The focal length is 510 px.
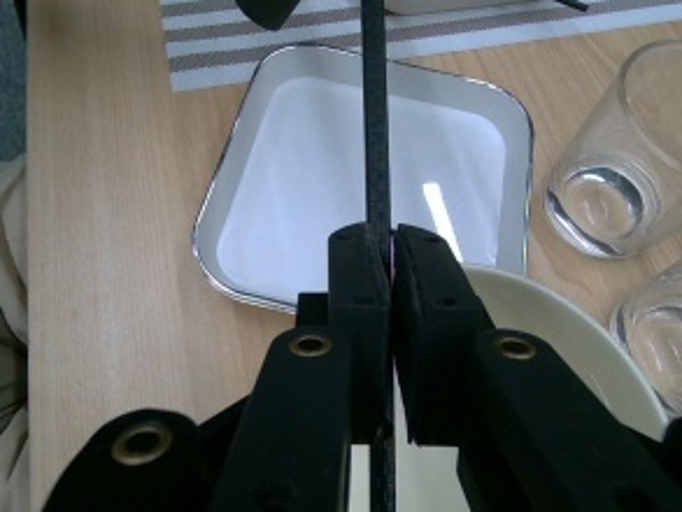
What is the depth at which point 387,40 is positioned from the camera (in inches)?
12.40

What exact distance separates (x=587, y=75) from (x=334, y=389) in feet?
1.07

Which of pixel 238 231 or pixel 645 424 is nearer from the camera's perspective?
pixel 645 424

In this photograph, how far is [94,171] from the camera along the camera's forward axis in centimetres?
25.9

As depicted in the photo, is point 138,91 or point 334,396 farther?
point 138,91

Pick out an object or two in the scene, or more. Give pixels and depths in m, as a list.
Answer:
- tray [245,182]: 0.258 m

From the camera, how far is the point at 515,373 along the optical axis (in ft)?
0.22

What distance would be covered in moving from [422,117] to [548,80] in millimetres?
92

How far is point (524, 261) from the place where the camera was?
0.23m

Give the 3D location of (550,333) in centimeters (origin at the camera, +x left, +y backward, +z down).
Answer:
(-6.7, -16.1, 2.5)

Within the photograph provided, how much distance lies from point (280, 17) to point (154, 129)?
148 mm

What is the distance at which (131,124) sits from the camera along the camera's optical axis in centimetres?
27.2

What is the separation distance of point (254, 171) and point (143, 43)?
0.12 meters

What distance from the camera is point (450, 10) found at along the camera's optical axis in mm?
329

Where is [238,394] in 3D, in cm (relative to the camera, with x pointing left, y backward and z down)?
(4.5, -22.1, 6.0)

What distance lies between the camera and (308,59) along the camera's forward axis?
28.0 cm

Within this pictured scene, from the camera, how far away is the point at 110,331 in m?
0.23

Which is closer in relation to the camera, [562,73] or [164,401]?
[164,401]
